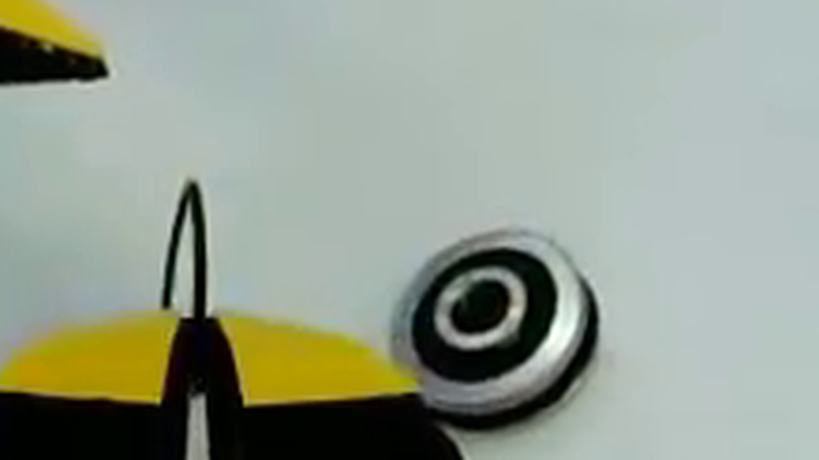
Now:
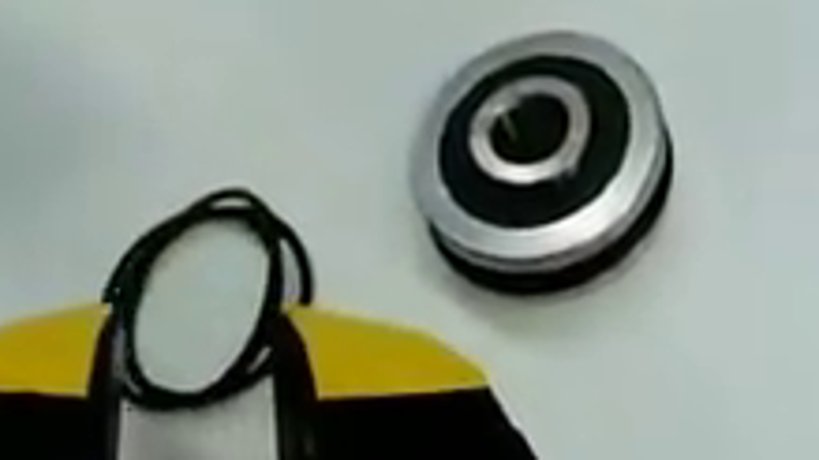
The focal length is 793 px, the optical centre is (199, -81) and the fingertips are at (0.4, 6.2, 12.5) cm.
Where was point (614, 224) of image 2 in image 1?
[543, 375]
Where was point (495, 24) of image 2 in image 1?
[463, 217]
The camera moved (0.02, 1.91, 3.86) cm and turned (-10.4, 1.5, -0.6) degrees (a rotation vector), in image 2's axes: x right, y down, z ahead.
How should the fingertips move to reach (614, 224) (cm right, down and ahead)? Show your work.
Same point in image 1: (543, 375)
Lens distortion: too large to triangulate
Estimated depth ≈ 9.8 cm
Right of the camera ≈ 6.0 cm
Down from the camera ≈ 4.4 cm
From the fingertips = (right, down, depth) − fingertips = (6.0, 4.4, 9.8) − (0.4, 6.2, 12.5) = (5.6, -1.8, -2.7) cm
Between the fingers? no
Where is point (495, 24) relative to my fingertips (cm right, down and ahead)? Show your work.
Same point in image 1: (463, 217)
Lens distortion: too large to triangulate
Estimated depth ≈ 15.6 cm
Right of the camera ≈ 6.2 cm
Down from the camera ≈ 2.2 cm
From the fingertips = (right, down, depth) − fingertips = (6.2, 2.2, 15.6) − (0.4, 6.2, 12.5) = (5.8, -4.0, 3.1) cm
Between the fingers? no
